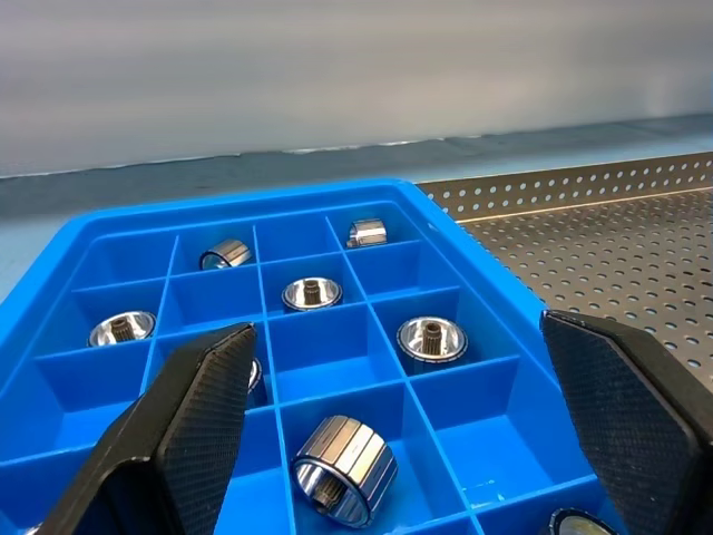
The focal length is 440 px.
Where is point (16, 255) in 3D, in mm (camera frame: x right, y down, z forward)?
(-298, -13, 378)

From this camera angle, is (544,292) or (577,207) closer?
(544,292)

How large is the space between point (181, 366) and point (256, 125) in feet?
1.815

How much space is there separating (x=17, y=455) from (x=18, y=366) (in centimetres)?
3.8

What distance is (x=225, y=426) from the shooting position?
8.2cm

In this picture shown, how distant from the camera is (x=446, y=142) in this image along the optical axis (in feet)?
2.101

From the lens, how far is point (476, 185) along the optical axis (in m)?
0.466

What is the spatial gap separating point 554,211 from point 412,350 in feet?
1.170

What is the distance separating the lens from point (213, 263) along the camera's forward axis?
296 millimetres

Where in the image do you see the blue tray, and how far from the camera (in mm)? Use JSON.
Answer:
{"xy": [468, 251], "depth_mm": 255}

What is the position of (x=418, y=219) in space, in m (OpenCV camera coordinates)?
(0.042, -0.036, 0.306)

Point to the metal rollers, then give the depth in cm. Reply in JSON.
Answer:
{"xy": [344, 467], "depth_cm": 16.4}

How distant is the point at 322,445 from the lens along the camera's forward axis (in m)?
0.172

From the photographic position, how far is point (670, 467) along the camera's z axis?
0.204 feet

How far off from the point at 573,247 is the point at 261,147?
1.335 feet

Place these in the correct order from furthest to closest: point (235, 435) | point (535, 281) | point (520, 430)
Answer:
1. point (535, 281)
2. point (520, 430)
3. point (235, 435)

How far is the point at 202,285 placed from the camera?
269 mm

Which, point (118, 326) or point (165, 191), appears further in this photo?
point (165, 191)

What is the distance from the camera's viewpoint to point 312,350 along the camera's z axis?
25.3cm
